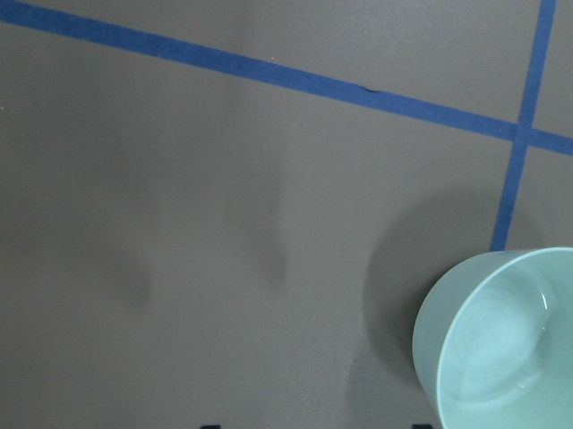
farther from camera (pixel x=495, y=48 vs pixel x=41, y=100) = pixel x=495, y=48
real distance pixel x=392, y=161 to pixel x=200, y=277 = 0.117 m
pixel x=392, y=161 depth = 0.222 m
line length pixel x=495, y=48 to pixel x=271, y=169 = 0.140 m
